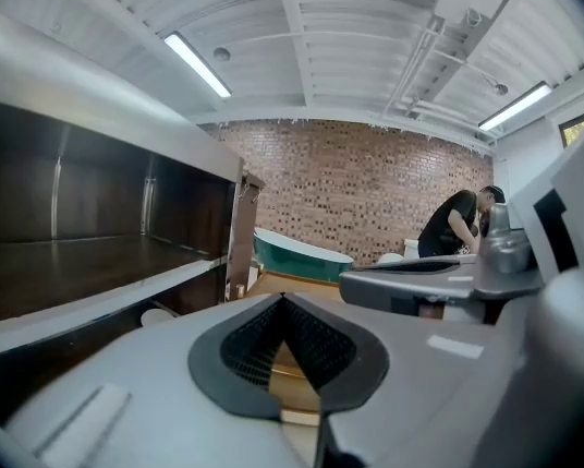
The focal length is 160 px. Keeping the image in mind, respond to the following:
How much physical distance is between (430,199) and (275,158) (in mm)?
2450

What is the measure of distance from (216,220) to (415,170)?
8.980 feet

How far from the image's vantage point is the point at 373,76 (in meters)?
1.512

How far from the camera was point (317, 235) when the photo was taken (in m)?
2.374

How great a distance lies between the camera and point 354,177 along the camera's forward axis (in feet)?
7.200

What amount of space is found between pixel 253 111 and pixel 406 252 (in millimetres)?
3261

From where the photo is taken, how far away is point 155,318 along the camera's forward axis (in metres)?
0.448

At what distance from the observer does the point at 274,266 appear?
1.754 metres

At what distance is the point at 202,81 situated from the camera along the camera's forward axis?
65.05 inches

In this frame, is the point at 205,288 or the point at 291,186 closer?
the point at 205,288

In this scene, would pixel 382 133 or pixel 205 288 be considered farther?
pixel 382 133

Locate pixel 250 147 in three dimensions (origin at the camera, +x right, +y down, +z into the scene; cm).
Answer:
(-66.8, -138.7, 237.2)

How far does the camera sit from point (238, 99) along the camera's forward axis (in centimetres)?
229.7

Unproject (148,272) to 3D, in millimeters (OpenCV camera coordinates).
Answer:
(-289, 87, 266)

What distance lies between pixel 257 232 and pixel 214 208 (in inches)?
63.03

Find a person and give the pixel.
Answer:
[463,226]

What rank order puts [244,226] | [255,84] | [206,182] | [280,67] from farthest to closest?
1. [255,84]
2. [280,67]
3. [244,226]
4. [206,182]

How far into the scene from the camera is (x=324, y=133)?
218.0 centimetres
